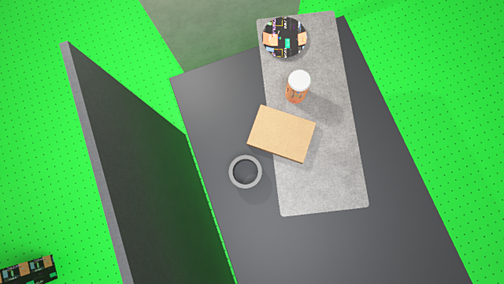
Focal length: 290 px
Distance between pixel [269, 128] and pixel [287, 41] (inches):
12 inches
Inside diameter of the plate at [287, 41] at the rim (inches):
6 inches
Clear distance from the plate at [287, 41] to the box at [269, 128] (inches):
7 inches
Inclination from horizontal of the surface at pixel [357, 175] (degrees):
0 degrees
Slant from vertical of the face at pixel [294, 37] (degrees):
89 degrees
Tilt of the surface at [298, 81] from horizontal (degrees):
0 degrees
